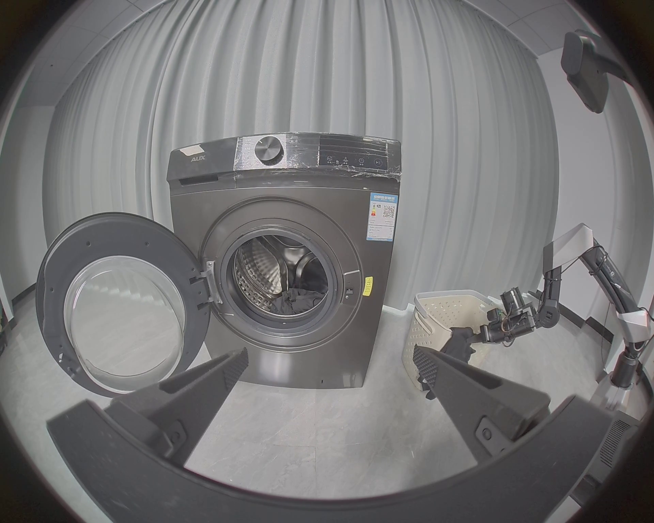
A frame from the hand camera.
Query: what depth is the dark cloth seen at (297, 299) at
Give it in millimeters. No need to be exact.
Result: Roughly 617 millimetres.
Query: what depth is the surface at (416, 156) at
Give it in millimeters. No need to be exact.
Result: Roughly 849 millimetres.
Query: what depth is the drum seen at (280, 273) at
Give it in millimeters. No need to be exact.
Result: Roughly 759 millimetres.
Query: what depth is the surface at (459, 192) at
Give it in millimeters. No need to be exact.
Result: Roughly 920 millimetres.
Query: what depth is the surface at (337, 117) at
Give it in millimeters. No need to be exact.
Result: Roughly 773 millimetres.
